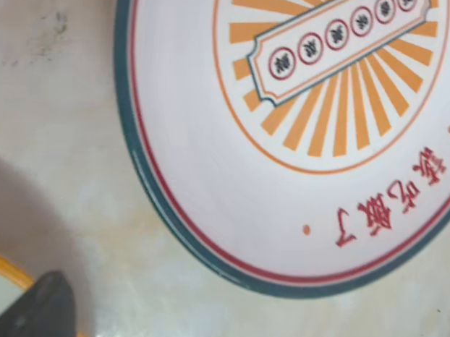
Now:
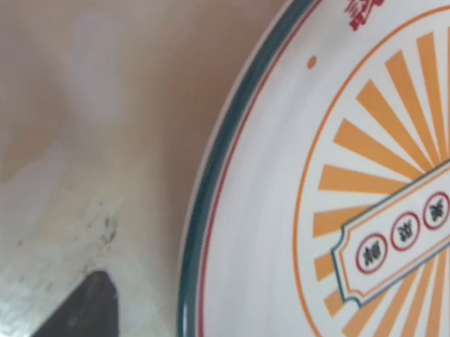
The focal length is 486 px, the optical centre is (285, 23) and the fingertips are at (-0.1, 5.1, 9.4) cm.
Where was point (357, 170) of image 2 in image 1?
out of view
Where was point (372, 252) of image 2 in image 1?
[283, 62]
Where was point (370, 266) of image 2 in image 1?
[281, 73]
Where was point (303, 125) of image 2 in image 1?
out of view
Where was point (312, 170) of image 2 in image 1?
out of view
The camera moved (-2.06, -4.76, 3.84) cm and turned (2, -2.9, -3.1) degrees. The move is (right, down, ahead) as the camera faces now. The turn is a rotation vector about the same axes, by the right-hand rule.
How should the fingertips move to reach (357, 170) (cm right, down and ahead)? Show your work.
Match in image 1: out of view, so can't triangulate
Depth ≈ 15.3 cm
Right of the camera ≈ 2.3 cm
Down from the camera ≈ 4.3 cm
Offset = (right, down, depth) - fingertips = (2.3, 4.3, 15.3) - (-0.1, 5.1, 9.4) = (2.4, -0.8, 5.9) cm
Between the fingers? no
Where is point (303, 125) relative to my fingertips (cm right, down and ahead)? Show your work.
Match in image 1: out of view, so can't triangulate
Depth ≈ 13.8 cm
Right of the camera ≈ 0.5 cm
Down from the camera ≈ 2.7 cm
Offset = (right, down, depth) - fingertips = (0.5, 2.7, 13.8) - (-0.1, 5.1, 9.4) = (0.6, -2.4, 4.4) cm
Between the fingers? no
